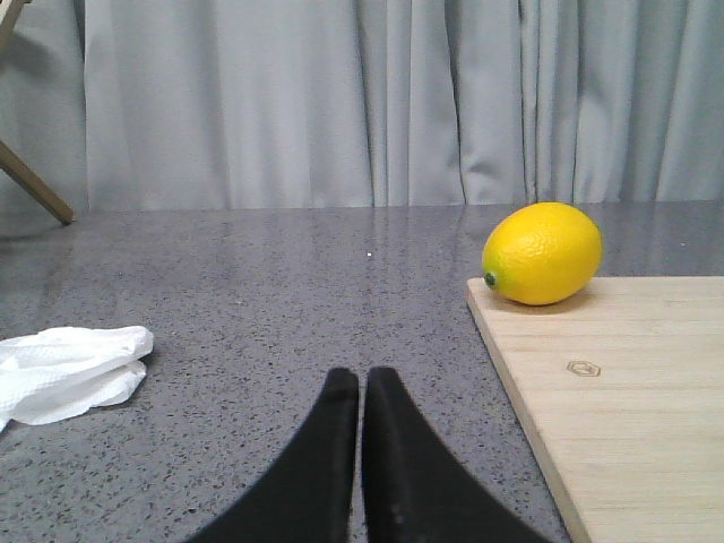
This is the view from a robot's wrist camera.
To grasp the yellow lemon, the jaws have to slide right.
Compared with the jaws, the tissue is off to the left.
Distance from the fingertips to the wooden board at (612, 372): 22.7 centimetres.
